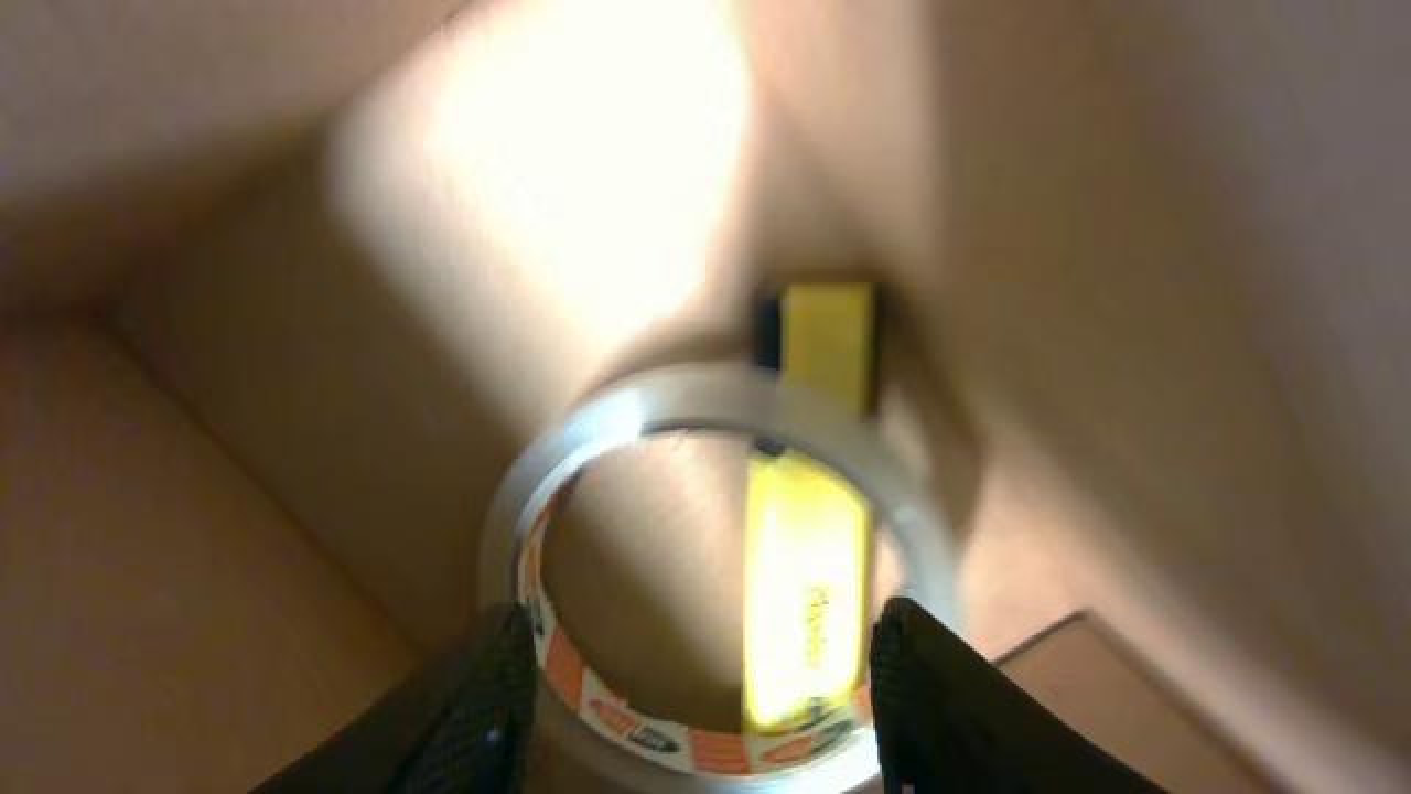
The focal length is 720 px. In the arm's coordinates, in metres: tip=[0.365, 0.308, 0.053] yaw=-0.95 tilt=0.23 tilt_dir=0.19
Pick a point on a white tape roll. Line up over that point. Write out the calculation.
White tape roll: pixel (728, 398)
Spot straight below the gripper: (672, 492)
Error right in the picture ≈ 0.009 m
Error up in the picture ≈ 0.025 m
Picture right, in the arm's axes = (cos(yaw), sin(yaw)) = (cos(-0.95), sin(-0.95)) = (0.582, -0.813)
Picture up, in the arm's axes = (-sin(yaw), cos(yaw)) = (0.813, 0.582)
Move = error right · picture right + error up · picture up = 0.009 · (0.582, -0.813) + 0.025 · (0.813, 0.582) = (0.026, 0.007) m
New position = tip + move = (0.365, 0.308) + (0.026, 0.007) = (0.391, 0.315) m
Length of the move = √(0.026² + 0.007²) = 0.027 m
Already lined up (within 0.02 m)? 0.027 ≥ 0.02, so no
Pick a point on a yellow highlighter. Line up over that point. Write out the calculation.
Yellow highlighter: pixel (816, 334)
Spot straight below the gripper: (672, 492)
Error right in the picture ≈ 0.027 m
Error up in the picture ≈ 0.036 m
Picture right, in the arm's axes = (cos(yaw), sin(yaw)) = (cos(-0.95), sin(-0.95)) = (0.582, -0.813)
Picture up, in the arm's axes = (-sin(yaw), cos(yaw)) = (0.813, 0.582)
Move = error right · picture right + error up · picture up = 0.027 · (0.582, -0.813) + 0.036 · (0.813, 0.582) = (0.045, -0.001) m
New position = tip + move = (0.365, 0.308) + (0.045, -0.001) = (0.410, 0.307) m
Length of the move = √(0.045² + (-0.001)²) = 0.045 m
Already lined up (within 0.02 m)? 0.045 ≥ 0.02, so no
